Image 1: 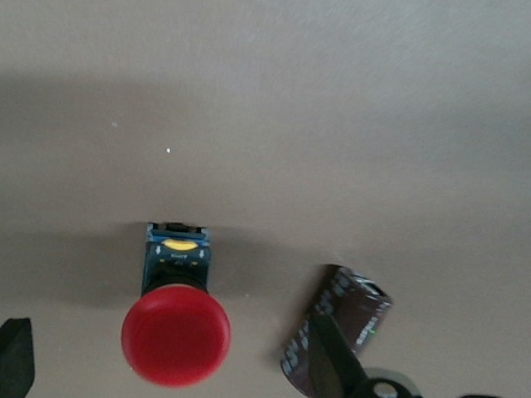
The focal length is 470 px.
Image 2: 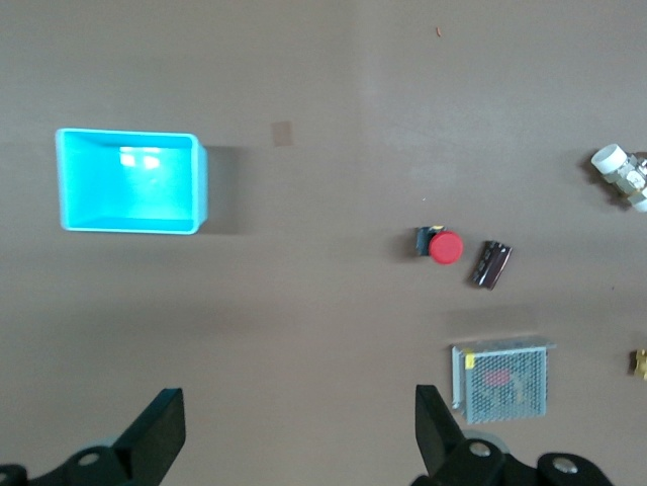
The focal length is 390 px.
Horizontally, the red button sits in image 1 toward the left.
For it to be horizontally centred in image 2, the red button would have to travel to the left.
